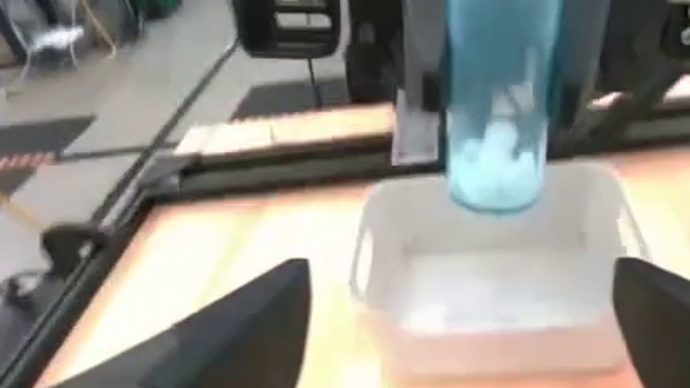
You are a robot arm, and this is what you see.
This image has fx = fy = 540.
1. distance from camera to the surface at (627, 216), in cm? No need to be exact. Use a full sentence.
Along the camera's viewing axis, the surface at (627, 216) is 35 centimeters out.
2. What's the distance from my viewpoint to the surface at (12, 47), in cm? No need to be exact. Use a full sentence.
Along the camera's viewing axis, the surface at (12, 47) is 414 centimeters out.
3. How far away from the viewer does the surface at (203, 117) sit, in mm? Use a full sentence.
The range from the camera to the surface at (203, 117) is 2991 millimeters.
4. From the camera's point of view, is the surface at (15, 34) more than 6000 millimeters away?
no
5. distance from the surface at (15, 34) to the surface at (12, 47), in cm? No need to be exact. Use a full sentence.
The Euclidean distance from the surface at (15, 34) to the surface at (12, 47) measures 10 centimeters.
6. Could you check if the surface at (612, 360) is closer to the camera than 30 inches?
yes
